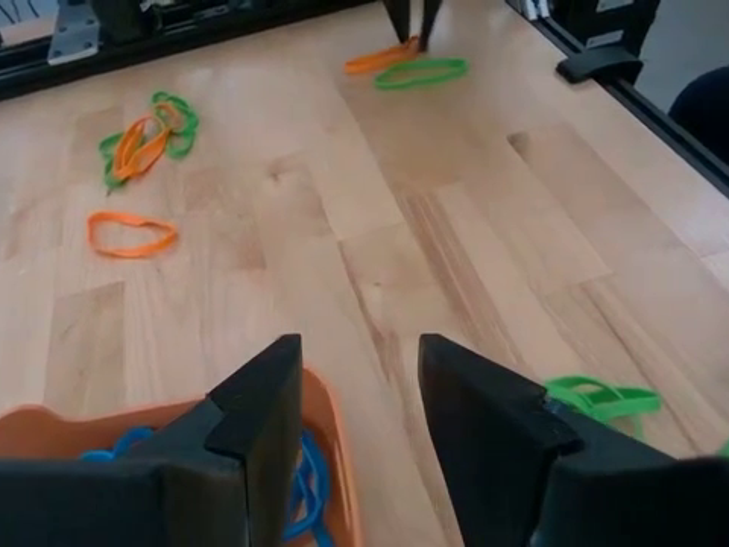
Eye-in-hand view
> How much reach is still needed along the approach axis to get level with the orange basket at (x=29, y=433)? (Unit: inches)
Around 3.1 inches to go.
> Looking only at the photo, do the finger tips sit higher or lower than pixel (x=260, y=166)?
In the photo, the finger tips appear lower than pixel (x=260, y=166).
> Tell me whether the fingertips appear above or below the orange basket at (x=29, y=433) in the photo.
The fingertips appear above the orange basket at (x=29, y=433) in the photo.
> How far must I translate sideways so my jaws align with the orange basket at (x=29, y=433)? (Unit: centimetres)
Approximately 13.6 centimetres to the left.
